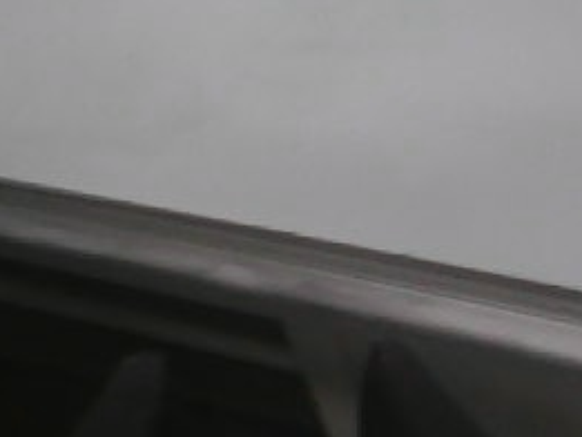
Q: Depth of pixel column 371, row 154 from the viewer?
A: 28.8 cm.
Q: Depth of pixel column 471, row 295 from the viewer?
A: 28.4 cm.
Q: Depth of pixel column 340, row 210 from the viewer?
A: 29.5 cm.
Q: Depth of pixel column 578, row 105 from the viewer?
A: 26.1 cm.
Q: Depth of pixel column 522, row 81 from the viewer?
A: 26.6 cm.
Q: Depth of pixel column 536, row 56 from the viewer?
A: 26.3 cm.
